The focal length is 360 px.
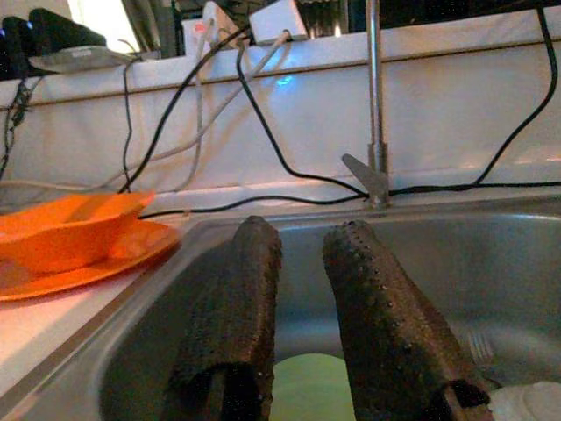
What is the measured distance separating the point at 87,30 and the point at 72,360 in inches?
26.01

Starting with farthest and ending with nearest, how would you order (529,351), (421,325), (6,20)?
(6,20), (529,351), (421,325)

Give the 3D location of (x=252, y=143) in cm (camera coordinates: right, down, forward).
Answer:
(-4.4, -9.6, 55.0)

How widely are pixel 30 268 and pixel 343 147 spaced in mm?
427

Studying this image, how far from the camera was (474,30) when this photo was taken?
1.500ft

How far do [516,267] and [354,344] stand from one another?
0.461 meters

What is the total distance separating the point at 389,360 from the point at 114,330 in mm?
263

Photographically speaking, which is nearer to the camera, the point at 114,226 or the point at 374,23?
the point at 114,226

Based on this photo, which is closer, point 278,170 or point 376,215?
point 376,215

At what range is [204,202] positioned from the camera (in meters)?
0.578

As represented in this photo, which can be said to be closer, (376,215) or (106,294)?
(106,294)

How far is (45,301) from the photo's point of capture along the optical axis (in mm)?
329

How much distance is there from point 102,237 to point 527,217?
0.496 meters

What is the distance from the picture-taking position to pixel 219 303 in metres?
0.066

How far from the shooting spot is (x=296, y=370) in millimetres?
425

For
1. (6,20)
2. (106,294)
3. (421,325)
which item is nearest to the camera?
(421,325)

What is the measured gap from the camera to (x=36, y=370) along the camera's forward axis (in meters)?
0.225

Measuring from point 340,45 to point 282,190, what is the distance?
0.227m

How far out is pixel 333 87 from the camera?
20.12 inches

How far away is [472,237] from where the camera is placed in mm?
453

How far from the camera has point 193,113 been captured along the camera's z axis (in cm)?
54.2

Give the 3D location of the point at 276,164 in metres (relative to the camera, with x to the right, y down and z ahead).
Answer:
(-0.006, -0.064, 0.558)

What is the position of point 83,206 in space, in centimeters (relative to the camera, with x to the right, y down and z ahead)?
(-27.2, 0.2, 48.4)
